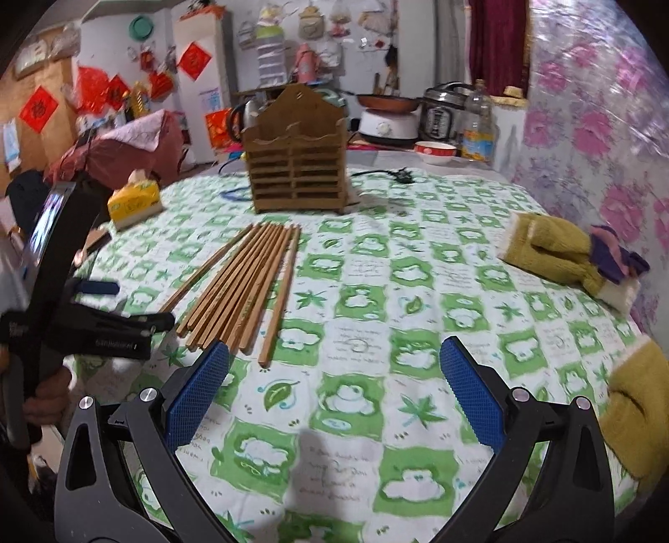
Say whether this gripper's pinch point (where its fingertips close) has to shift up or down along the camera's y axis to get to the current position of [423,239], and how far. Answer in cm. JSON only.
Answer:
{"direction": "up", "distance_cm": 7.1}

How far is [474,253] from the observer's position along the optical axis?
0.907 ft

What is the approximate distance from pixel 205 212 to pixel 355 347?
0.360 m

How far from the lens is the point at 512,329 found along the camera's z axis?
17.8cm

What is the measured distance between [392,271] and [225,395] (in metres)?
0.188

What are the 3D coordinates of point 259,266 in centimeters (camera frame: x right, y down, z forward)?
(-8.0, -0.1, 26.3)

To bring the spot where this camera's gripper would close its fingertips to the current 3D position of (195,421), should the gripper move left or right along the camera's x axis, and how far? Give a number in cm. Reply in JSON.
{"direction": "left", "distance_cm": 5.1}

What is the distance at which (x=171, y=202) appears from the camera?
0.472m

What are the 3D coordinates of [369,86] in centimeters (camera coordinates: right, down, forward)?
(32.4, -169.5, 196.1)

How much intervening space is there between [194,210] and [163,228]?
0.232 feet

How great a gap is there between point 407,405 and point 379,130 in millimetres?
891

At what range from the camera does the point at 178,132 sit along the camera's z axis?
1.612 metres

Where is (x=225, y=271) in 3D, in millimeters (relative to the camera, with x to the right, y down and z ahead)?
(-116, 5, 256)

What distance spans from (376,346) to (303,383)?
0.059m

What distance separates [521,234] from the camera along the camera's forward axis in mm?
251

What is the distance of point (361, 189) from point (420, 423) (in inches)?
15.80

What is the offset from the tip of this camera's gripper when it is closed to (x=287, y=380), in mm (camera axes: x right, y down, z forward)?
(-33, 39, 30)

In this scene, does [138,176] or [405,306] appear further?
[138,176]

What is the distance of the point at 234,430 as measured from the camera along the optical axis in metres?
0.124

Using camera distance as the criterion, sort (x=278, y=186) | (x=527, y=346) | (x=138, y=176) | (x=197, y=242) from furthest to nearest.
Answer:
1. (x=138, y=176)
2. (x=278, y=186)
3. (x=197, y=242)
4. (x=527, y=346)

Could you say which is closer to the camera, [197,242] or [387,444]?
[387,444]

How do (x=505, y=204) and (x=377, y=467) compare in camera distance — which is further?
(x=505, y=204)

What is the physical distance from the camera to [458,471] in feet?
0.320

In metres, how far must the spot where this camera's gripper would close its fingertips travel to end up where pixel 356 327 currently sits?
0.070

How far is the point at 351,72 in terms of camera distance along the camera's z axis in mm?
1884

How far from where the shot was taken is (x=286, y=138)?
31.8cm

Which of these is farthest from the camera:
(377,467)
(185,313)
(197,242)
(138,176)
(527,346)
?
(138,176)
